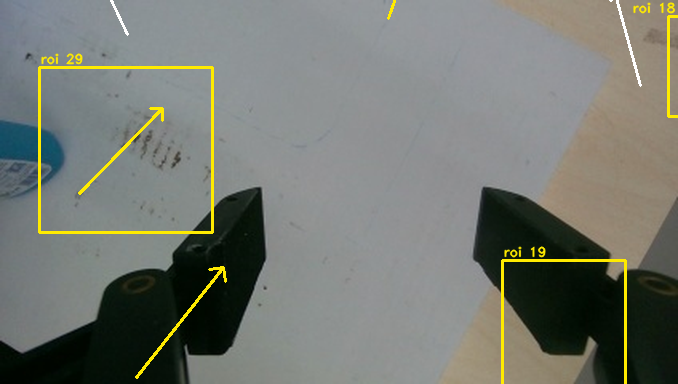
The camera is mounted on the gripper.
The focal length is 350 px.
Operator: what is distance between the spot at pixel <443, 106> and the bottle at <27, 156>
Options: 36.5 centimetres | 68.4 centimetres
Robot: 36.5 centimetres
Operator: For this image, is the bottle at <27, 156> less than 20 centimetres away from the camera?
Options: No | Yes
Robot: No
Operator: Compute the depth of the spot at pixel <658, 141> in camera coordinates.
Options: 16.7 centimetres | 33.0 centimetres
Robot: 33.0 centimetres
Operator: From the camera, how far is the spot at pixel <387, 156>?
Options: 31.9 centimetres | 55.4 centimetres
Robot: 31.9 centimetres
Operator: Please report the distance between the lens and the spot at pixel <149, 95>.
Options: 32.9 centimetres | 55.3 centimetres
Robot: 32.9 centimetres
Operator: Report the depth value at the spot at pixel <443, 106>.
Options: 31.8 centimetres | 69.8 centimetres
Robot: 31.8 centimetres
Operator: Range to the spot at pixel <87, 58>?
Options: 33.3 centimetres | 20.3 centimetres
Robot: 33.3 centimetres
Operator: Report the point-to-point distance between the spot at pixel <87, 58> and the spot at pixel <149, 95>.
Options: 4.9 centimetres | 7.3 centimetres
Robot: 7.3 centimetres
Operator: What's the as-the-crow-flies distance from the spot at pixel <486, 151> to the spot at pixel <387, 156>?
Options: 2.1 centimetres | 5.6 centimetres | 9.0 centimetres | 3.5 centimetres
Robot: 9.0 centimetres
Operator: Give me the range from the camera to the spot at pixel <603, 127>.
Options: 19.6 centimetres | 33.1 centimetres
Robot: 33.1 centimetres
